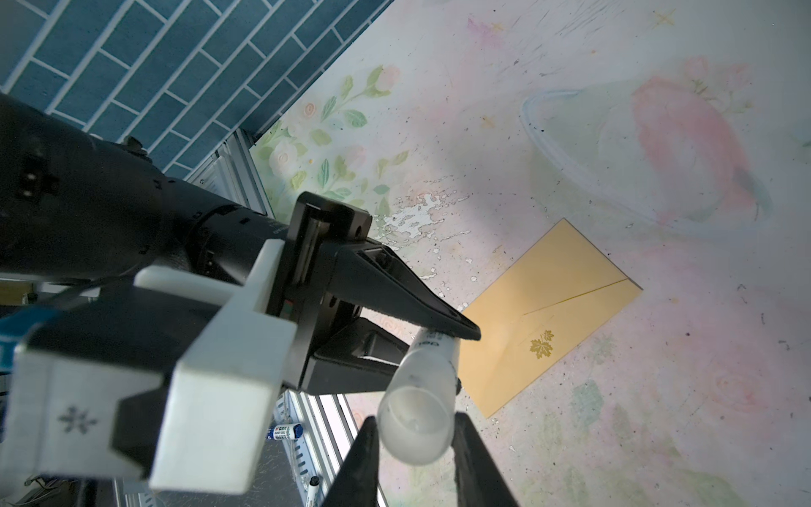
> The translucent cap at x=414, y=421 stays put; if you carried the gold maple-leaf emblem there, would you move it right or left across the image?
left
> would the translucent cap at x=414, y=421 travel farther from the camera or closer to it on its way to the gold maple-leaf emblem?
farther
